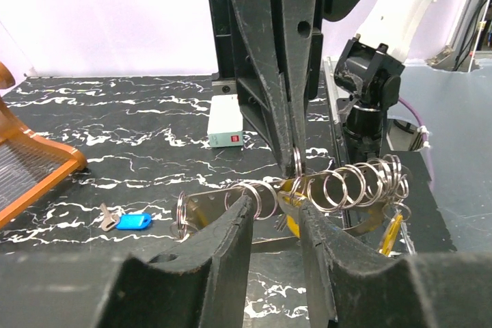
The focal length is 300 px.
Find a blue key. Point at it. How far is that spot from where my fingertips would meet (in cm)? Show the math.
Where the fingertips would meet: pixel (274, 202), depth: about 14.9 cm
Blue key: pixel (132, 221), depth: about 38.1 cm
Ahead = object depth - fingertip depth = 38.1 - 14.9 = 23.2 cm
Right of the fingertips: about -18.8 cm
Down from the fingertips: about 5.3 cm
Straight-line distance = sqrt(ahead^2 + right^2 + down^2) = sqrt(23.2^2 + (-18.8)^2 + 5.3^2) = 30.3 cm
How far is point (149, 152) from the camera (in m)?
0.489
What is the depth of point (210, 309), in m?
0.059
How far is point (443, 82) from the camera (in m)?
0.629
